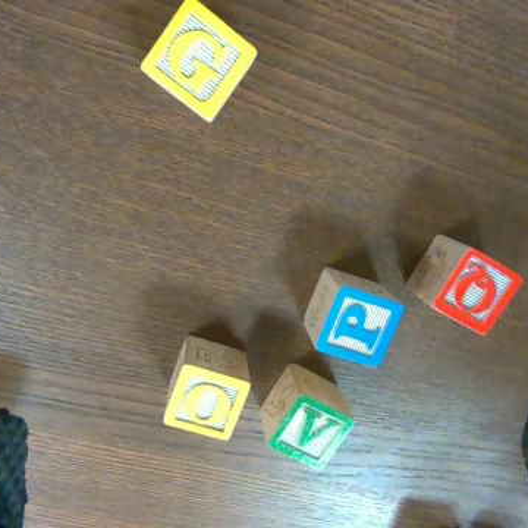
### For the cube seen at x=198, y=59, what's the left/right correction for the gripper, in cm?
left by 2.1

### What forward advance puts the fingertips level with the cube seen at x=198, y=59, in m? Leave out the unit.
0.112

